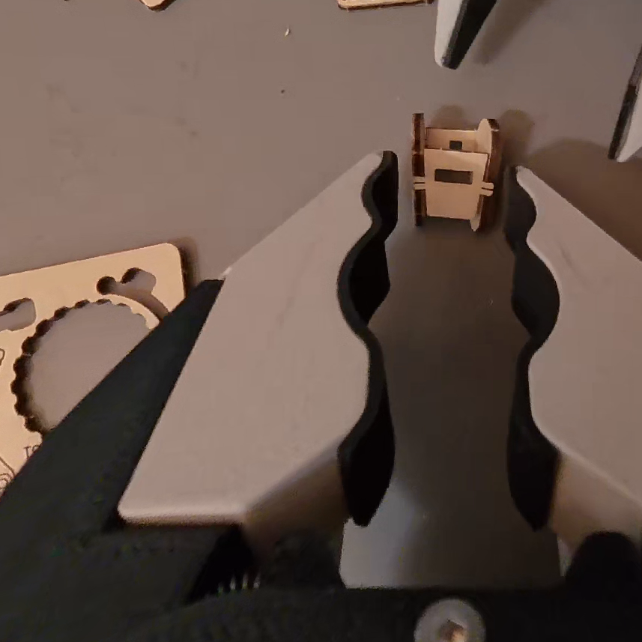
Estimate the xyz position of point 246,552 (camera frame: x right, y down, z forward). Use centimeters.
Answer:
(-0.6, 2.3, 7.1)

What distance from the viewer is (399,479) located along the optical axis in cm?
15.0

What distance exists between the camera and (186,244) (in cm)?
16.7

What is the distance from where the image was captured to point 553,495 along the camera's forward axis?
0.236ft

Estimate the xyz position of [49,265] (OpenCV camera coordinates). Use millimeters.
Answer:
(-65, -16, 172)

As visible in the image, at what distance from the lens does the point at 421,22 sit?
163 millimetres

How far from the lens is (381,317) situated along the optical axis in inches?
6.10

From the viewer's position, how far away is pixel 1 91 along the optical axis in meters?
0.182

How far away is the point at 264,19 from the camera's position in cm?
17.1

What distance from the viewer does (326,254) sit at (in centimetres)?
10.3

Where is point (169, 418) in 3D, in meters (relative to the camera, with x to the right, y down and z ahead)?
(-0.017, 0.011, 0.082)

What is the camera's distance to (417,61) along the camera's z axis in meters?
0.162
